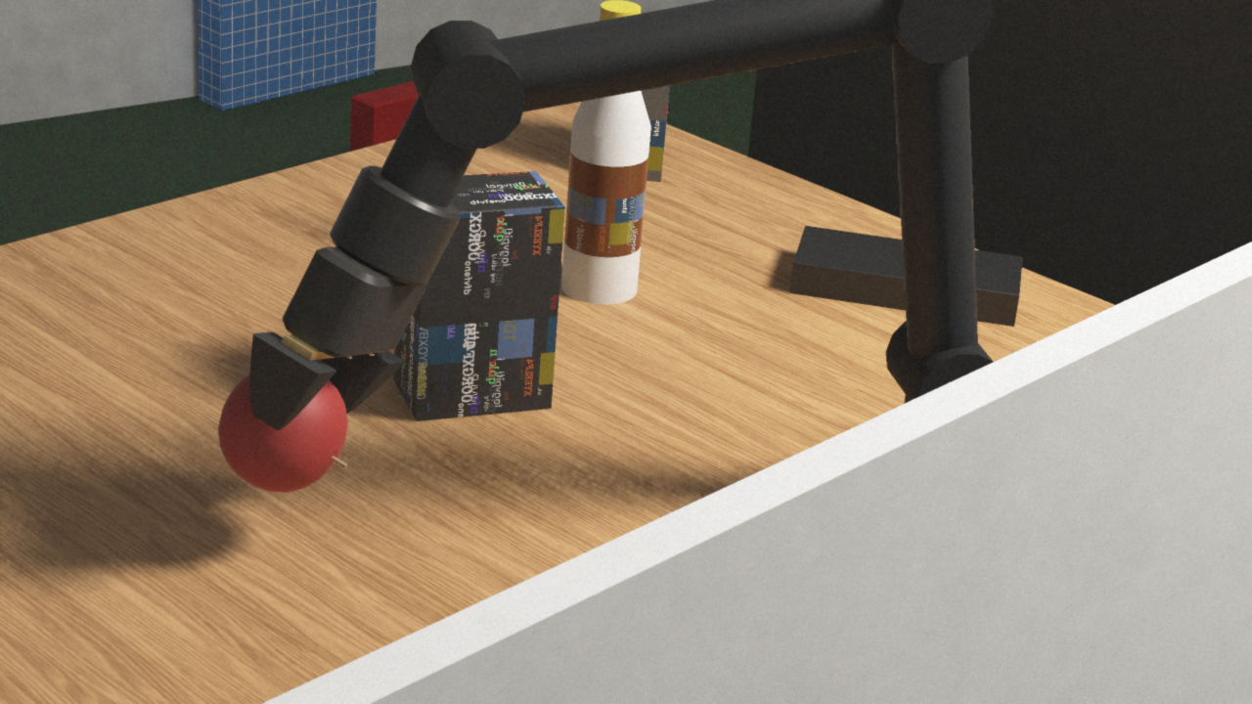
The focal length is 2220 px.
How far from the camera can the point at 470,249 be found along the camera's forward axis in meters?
1.485

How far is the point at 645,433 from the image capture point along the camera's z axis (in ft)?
5.052

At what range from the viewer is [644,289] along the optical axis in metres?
1.756

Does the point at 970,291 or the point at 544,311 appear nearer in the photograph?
the point at 970,291

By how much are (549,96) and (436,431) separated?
323 millimetres

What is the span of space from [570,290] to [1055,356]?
860 mm

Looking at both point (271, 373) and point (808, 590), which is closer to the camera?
point (808, 590)

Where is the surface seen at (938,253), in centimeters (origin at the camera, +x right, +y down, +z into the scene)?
(19.2, -6.0, 136.0)

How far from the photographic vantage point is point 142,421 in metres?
1.501

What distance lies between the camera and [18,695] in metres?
1.213

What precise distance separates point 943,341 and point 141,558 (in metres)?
0.512

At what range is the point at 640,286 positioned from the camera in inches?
69.30

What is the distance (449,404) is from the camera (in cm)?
153.2

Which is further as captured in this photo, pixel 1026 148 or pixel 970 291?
pixel 1026 148

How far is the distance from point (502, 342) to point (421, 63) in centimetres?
28.6

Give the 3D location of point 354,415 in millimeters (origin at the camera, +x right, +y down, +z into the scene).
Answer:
(-187, 44, 1532)

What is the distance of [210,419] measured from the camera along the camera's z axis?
1.510m
